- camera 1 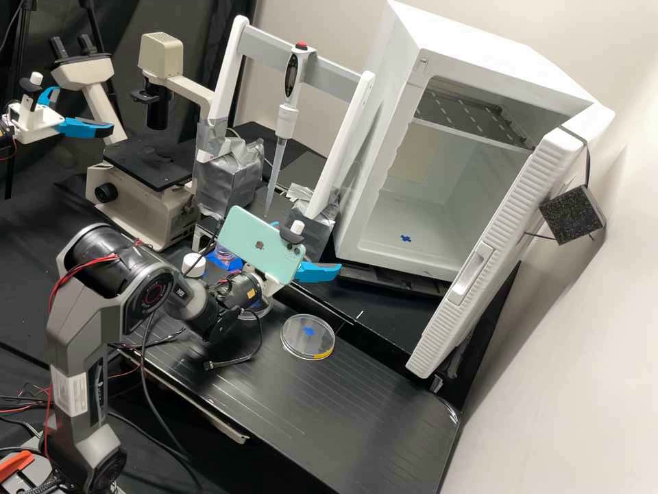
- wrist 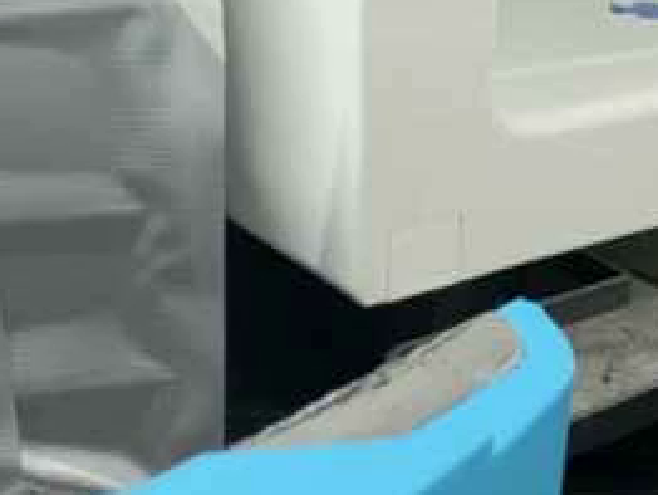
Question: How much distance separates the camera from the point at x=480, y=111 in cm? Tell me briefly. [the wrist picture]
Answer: 23.5cm.

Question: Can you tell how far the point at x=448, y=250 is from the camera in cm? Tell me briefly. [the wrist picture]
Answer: 24.6cm from the camera.

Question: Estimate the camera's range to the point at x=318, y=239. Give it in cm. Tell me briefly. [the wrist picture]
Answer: It's 24.4cm away.

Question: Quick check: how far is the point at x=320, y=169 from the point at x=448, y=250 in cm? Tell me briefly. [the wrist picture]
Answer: Roughly 3.5cm in a straight line.

